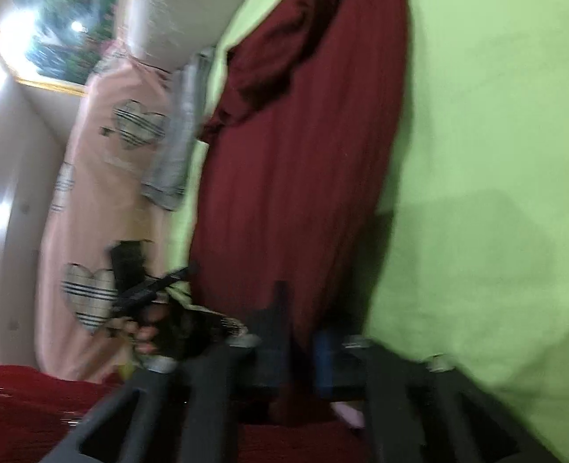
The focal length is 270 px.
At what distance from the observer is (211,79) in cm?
68.2

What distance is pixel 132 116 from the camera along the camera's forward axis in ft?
2.56

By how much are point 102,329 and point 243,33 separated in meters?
0.85

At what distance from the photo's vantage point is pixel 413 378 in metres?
0.06

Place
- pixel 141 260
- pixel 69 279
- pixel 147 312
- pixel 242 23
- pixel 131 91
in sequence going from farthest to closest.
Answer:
pixel 131 91 → pixel 69 279 → pixel 242 23 → pixel 141 260 → pixel 147 312

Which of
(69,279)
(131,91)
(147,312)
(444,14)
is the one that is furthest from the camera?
(131,91)

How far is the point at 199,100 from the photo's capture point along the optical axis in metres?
0.70

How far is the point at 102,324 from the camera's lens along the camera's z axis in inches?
23.93

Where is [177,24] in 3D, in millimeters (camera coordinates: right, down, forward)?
(-333, -613, 592)

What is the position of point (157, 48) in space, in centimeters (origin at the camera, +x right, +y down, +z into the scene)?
(-44.5, -61.4, 69.8)

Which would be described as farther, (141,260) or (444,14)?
(141,260)

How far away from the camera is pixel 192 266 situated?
1.258 ft

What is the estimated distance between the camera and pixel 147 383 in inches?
2.45

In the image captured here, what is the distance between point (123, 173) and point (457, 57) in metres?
0.91

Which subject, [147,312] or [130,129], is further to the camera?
[130,129]

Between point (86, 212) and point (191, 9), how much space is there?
0.66m

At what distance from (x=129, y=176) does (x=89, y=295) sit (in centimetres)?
40.0

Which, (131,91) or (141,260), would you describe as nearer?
(141,260)

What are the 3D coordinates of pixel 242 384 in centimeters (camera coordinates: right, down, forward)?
(-1.3, 4.4, 7.0)

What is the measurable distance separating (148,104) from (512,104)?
1.05 metres

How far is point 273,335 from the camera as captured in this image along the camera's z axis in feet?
0.29

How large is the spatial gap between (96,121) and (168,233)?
47.0 cm

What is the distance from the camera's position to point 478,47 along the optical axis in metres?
0.07
